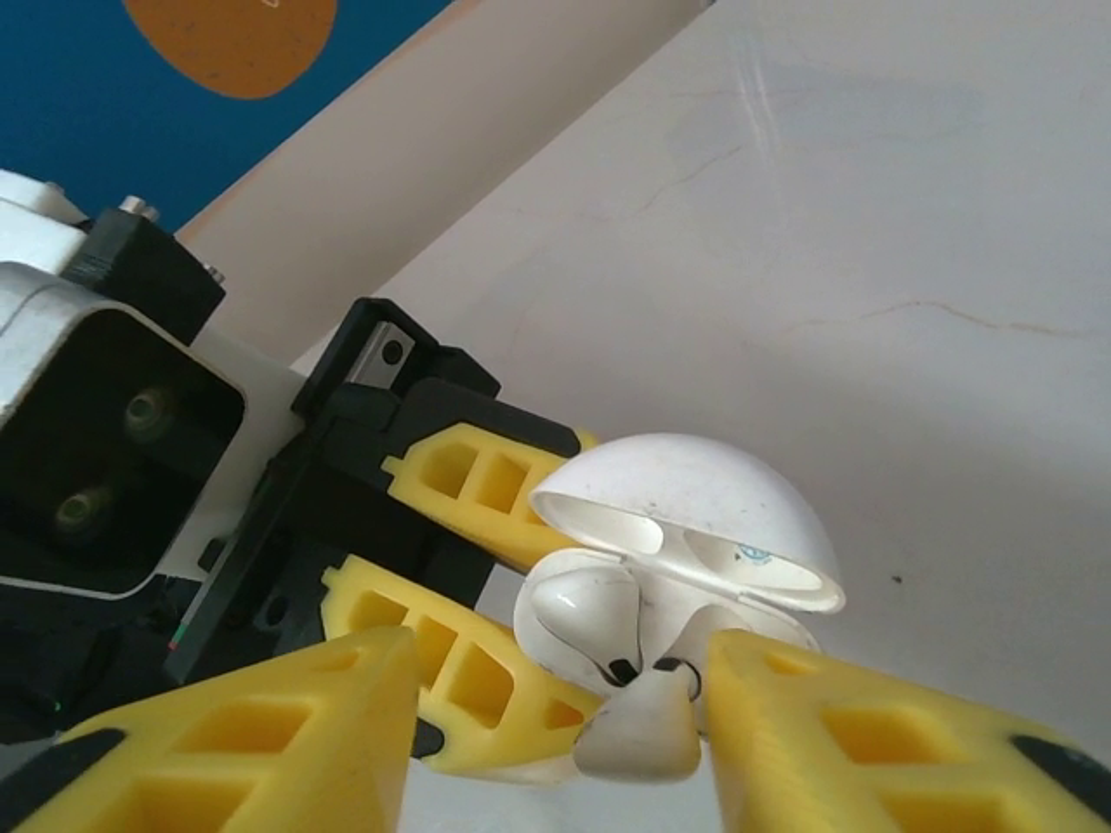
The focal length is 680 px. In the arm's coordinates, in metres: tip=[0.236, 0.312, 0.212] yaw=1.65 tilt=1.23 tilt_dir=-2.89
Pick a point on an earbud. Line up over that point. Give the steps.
Earbud: pixel (587, 608)
Spot straight below the gripper: (591, 684)
Error right in the picture ~ 0.003 m
Error up in the picture ~ 0.009 m
Picture right, in the arm's axes = (cos(yaw), sin(yaw)) = (cos(1.65), sin(1.65)) = (-0.079, 0.997)
Picture up, in the arm's axes = (-sin(yaw), cos(yaw)) = (-0.997, -0.079)
Move = error right * picture right + error up * picture up = 0.003 * (-0.079, 0.997) + 0.009 * (-0.997, -0.079) = (-0.009, 0.002) m
Target = tip + move = (0.236, 0.312) + (-0.009, 0.002) = (0.227, 0.314) m
Length of the move = sqrt((-0.009)**2 + 0.002**2) = 0.009 m
Lined up to begin with (within 0.02 m)? 0.009 < 0.02, so yes
